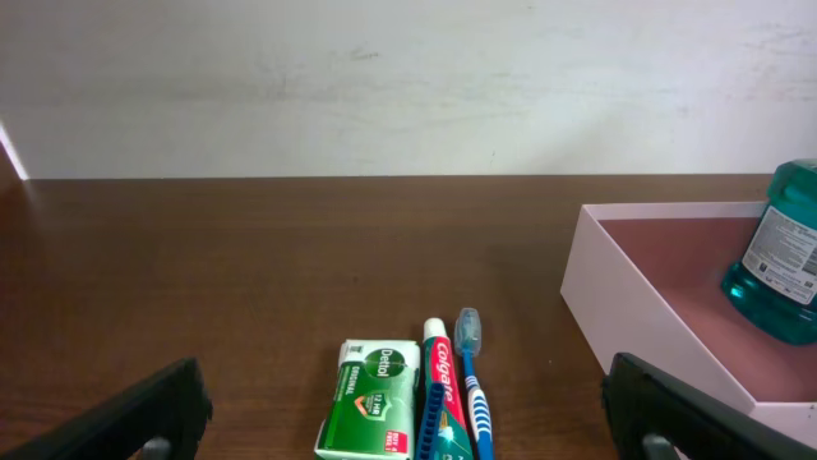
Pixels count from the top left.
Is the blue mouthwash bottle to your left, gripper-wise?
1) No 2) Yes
1
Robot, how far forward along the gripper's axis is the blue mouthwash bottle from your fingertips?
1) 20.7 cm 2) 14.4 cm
1
